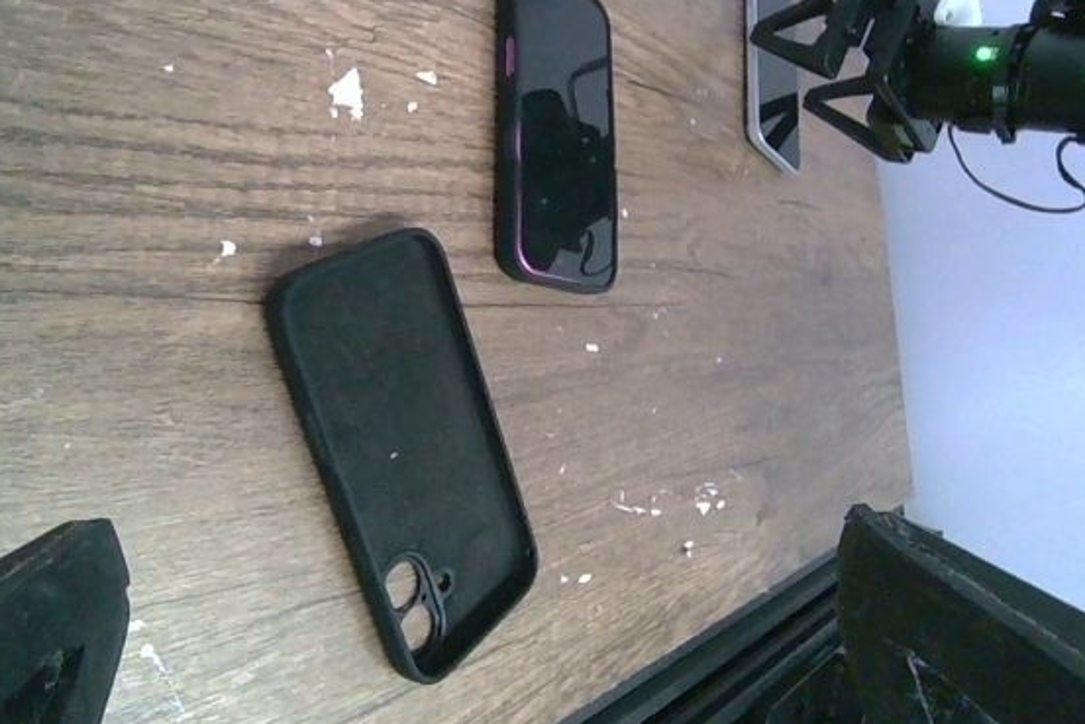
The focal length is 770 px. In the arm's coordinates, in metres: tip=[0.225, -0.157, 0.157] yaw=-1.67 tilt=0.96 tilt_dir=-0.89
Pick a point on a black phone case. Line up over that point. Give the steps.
Black phone case: at (369, 324)
Spot straight below the gripper: (71, 493)
Gap right in the picture ≈ 0.092 m
Gap up in the picture ≈ 0.051 m
Picture right, in the arm's axes = (cos(yaw), sin(yaw)) = (cos(-1.67), sin(-1.67)) = (-0.099, -0.995)
Picture up, in the arm's axes = (-sin(yaw), cos(yaw)) = (0.995, -0.099)
Move = gap right × picture right + gap up × picture up = 0.092 × (-0.099, -0.995) + 0.051 × (0.995, -0.099) = (0.042, -0.097) m
Target = tip + move = (0.225, -0.157) + (0.042, -0.097) = (0.267, -0.254) m
Distance to move = √(0.042² + (-0.097)²) = 0.106 m
Lined up to begin with (within 0.02 m)? 0.106 ≥ 0.02, so no
